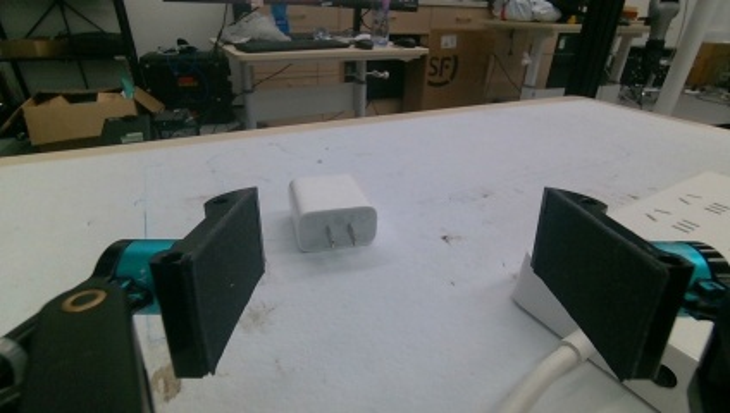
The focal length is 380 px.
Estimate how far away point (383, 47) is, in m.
1.543
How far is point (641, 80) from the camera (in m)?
2.556
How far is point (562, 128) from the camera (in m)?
0.475
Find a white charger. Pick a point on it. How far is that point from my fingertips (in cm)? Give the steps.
Where the fingertips would meet: at (397, 231), depth ≈ 11.4 cm
White charger: at (333, 212), depth ≈ 21.3 cm
Forward = object depth − fingertip depth = 21.3 − 11.4 = 9.9 cm
Right of the fingertips ≈ -2.8 cm
Down from the fingertips ≈ -0.4 cm
Distance = √(forward² + right² + down²) = √(9.9² + (-2.8)² + (-0.4)²) = 10.3 cm
